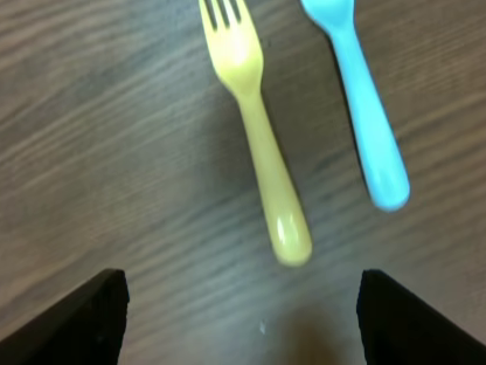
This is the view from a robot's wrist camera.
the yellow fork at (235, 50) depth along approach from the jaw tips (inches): 4.7
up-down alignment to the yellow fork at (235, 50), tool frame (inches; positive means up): 1.5
